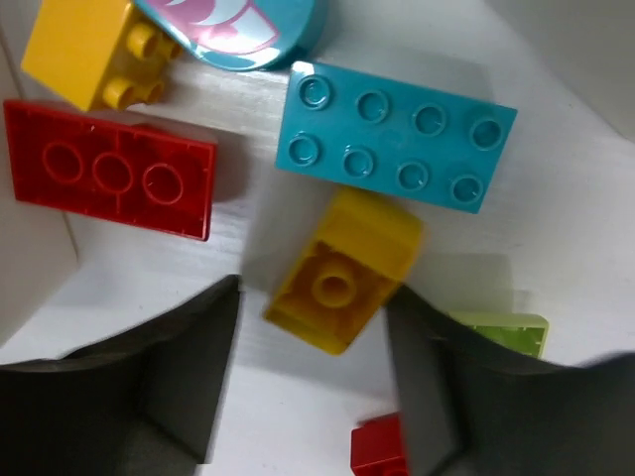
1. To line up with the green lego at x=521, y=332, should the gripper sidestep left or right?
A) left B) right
B
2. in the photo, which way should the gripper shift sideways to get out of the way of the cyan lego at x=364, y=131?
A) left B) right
A
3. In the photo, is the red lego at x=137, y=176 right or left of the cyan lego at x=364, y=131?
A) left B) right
A
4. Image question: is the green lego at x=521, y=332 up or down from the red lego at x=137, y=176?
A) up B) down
B
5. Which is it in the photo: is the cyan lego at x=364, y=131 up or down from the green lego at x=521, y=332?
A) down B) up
B
